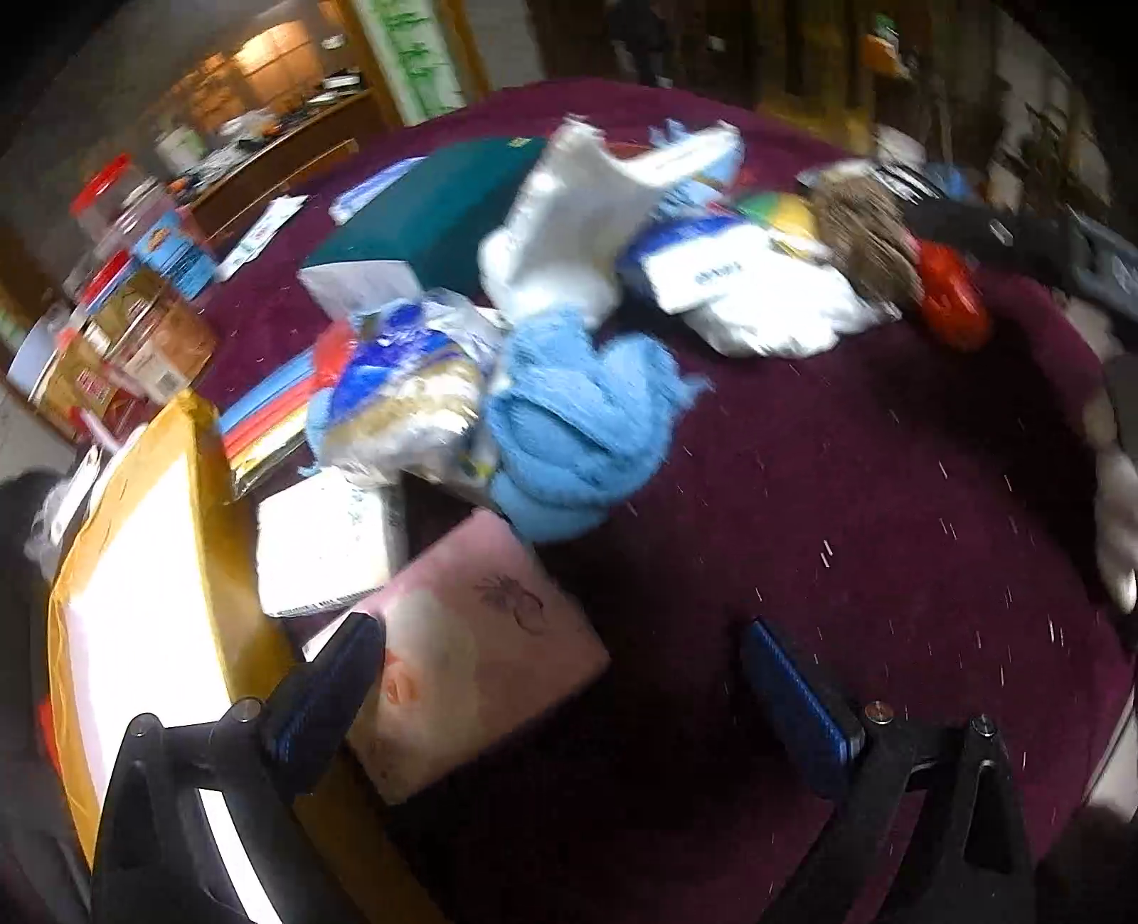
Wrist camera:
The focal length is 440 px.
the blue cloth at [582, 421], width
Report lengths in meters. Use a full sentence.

Edge to edge, the blue cloth at [582, 421] spans 0.042 m.

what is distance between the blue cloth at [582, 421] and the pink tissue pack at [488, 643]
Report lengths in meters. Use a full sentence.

The blue cloth at [582, 421] and the pink tissue pack at [488, 643] sit about 0.058 m from each other.

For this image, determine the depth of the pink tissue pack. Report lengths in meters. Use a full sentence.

As far as I can tell, the pink tissue pack is 0.103 m from the camera.

